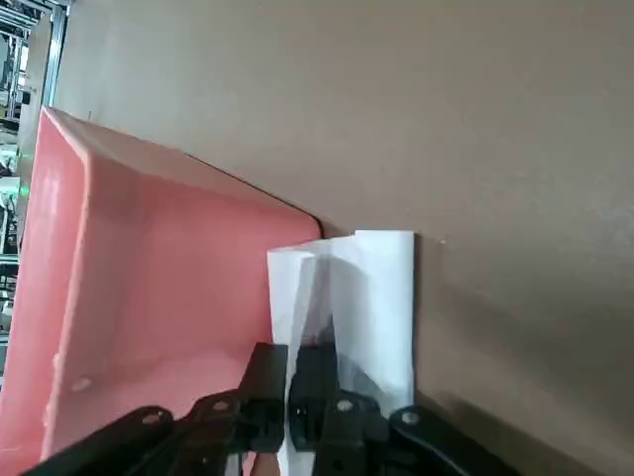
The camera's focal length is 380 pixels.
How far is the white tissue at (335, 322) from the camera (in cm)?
14.9
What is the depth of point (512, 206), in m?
0.12
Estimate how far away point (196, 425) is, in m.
0.10
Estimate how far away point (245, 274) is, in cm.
16.1
